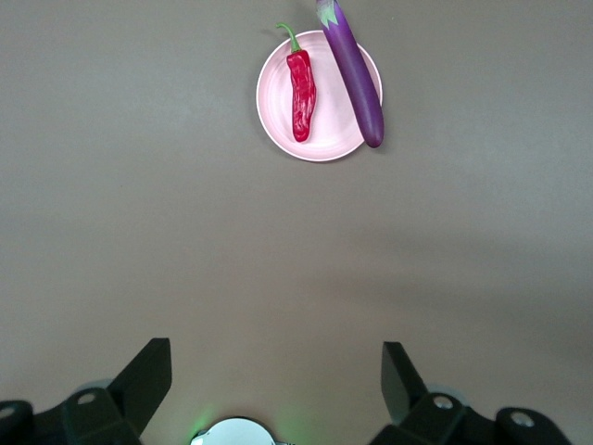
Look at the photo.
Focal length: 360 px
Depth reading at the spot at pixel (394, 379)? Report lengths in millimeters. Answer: 129 mm from the camera.
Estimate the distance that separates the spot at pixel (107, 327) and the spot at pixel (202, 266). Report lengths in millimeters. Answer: Around 214 mm.
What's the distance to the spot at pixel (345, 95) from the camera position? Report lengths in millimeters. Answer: Looks like 580 mm.
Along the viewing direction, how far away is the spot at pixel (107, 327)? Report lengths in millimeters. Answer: Somewhere near 652 mm.
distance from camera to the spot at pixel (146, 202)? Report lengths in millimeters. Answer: Roughly 615 mm.
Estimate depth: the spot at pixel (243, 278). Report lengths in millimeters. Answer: Around 634 mm.
